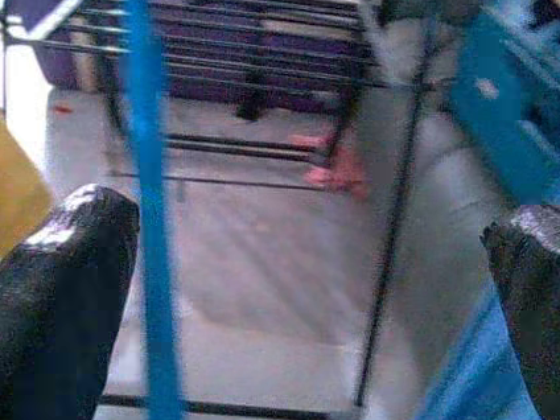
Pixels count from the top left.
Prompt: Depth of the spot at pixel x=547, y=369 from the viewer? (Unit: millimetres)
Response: ~84 millimeters

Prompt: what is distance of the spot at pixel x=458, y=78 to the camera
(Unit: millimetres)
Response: ~893 millimeters

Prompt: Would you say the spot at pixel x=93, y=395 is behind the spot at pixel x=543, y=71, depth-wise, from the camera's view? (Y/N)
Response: N

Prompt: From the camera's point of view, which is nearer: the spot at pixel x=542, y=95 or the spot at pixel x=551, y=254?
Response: the spot at pixel x=551, y=254

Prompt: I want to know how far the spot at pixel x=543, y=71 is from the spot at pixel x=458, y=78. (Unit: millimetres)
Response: ~254 millimeters

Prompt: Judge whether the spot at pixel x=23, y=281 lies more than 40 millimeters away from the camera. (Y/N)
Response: Y

